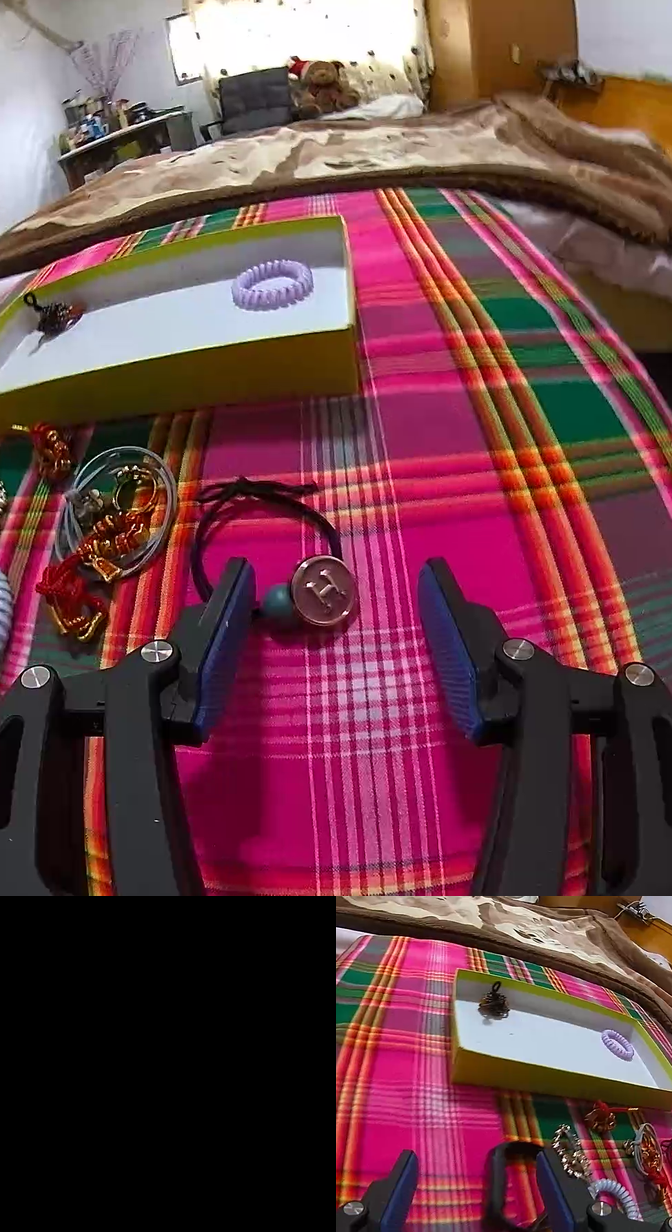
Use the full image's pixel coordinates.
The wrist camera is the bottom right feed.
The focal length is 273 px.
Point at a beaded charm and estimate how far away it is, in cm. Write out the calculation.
Position in the image: (494, 1004)
Opposite edges: (478, 1008), (506, 997)
Apparent size = sqrt((506 - 478)^2 + (1008 - 997)^2) = 30 px
Physical size: about 3.4 cm
Distance from the camera = focal length * physical size / apparent size = 273 * 3.4 / 30 = 30.9 cm
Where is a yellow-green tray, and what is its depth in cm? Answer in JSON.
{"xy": [560, 1083], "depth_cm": 21.8}
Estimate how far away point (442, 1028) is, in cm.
25.7
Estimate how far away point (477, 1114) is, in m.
0.20
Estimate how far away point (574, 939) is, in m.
1.18
